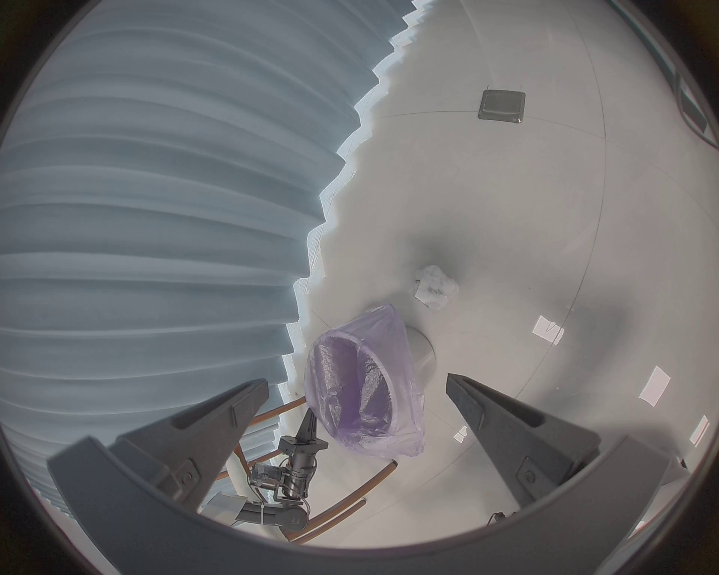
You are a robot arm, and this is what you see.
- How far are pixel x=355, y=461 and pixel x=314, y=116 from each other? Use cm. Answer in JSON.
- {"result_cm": 117.3}
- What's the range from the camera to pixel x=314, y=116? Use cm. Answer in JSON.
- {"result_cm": 50.5}
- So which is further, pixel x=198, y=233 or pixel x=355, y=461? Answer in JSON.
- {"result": "pixel x=355, y=461"}
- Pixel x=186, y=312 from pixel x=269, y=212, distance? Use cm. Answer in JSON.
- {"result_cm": 41.8}
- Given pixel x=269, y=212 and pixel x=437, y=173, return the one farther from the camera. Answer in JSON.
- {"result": "pixel x=269, y=212"}
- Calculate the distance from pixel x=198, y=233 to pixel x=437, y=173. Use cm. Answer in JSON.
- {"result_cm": 68.2}
